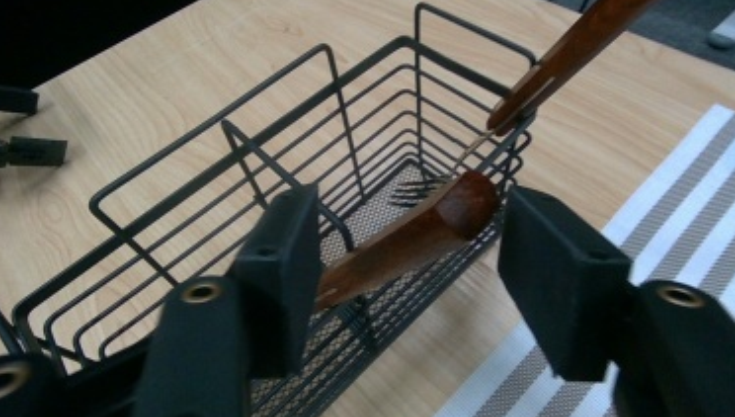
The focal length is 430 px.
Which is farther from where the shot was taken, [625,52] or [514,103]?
[625,52]

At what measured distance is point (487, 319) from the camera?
259mm

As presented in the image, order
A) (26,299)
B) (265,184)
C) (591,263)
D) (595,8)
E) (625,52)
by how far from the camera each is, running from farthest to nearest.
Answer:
(625,52) → (265,184) → (26,299) → (595,8) → (591,263)

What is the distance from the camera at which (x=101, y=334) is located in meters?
0.282

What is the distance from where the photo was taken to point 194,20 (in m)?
0.486

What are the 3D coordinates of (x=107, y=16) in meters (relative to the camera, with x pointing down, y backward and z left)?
(-0.316, -0.696, 0.427)

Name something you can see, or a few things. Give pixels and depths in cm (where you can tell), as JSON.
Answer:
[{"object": "striped mat", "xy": [710, 208], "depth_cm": 28.1}, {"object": "wire basket", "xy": [346, 161]}]

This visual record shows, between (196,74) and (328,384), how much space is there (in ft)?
1.111

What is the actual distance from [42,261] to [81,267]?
21.0 cm

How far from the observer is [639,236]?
0.276 metres

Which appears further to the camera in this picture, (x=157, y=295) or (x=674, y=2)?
(x=674, y=2)

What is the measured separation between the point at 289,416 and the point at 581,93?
324 millimetres

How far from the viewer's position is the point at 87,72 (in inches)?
17.92

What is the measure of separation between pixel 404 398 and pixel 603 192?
194mm

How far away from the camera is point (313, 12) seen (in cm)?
46.6

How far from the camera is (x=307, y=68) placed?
1.355 feet

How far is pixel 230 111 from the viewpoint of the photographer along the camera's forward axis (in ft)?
0.557

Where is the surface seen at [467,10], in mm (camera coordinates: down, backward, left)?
(-203, -434, -102)
